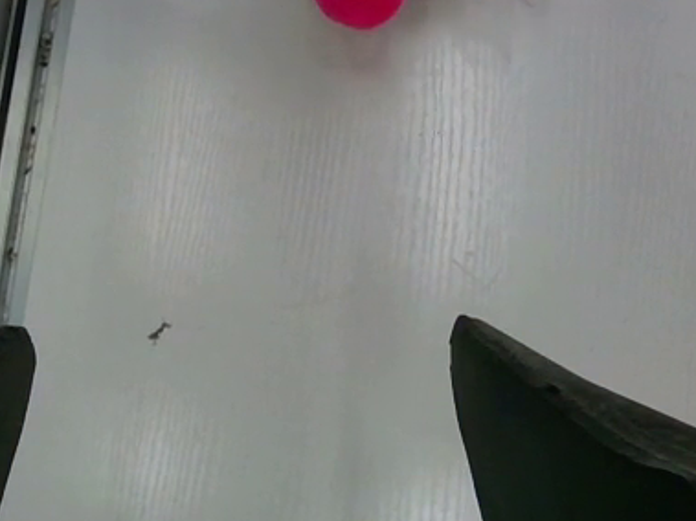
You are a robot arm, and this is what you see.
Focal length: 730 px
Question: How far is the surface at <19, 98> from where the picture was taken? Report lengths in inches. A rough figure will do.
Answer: I'd say 14 inches.

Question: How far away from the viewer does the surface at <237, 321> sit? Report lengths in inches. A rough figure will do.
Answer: Depth: 14 inches.

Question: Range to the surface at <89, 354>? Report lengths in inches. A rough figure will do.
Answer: Somewhere near 14 inches.

